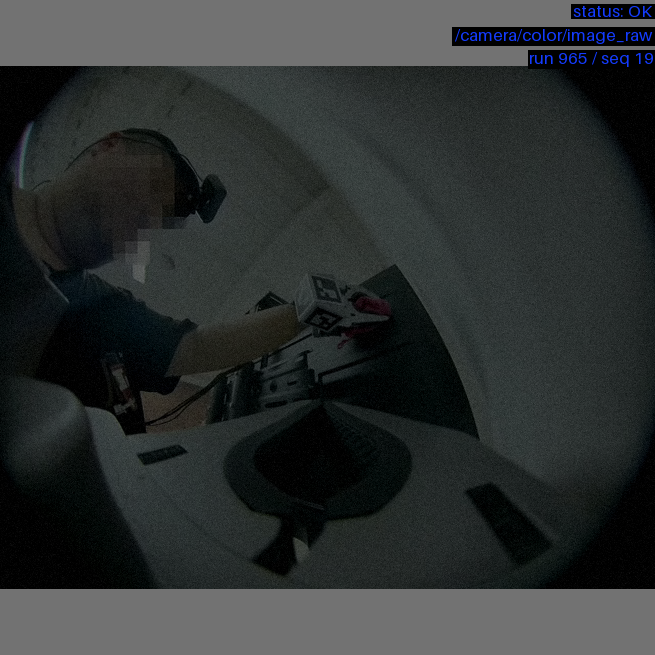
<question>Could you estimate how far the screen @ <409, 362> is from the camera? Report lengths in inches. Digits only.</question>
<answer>10.2</answer>
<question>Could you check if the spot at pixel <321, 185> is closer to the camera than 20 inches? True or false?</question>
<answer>false</answer>
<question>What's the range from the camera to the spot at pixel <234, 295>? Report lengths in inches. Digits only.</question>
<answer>70.5</answer>
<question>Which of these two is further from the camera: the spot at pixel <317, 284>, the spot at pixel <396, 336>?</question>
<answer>spot at pixel <396, 336></answer>
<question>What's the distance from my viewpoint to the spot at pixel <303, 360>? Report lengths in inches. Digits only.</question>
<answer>12.7</answer>
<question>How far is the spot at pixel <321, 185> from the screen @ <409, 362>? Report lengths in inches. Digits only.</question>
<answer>61.1</answer>
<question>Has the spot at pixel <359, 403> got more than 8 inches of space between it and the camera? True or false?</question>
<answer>true</answer>
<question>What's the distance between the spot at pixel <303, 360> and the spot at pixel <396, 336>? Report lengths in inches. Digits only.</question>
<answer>7.8</answer>
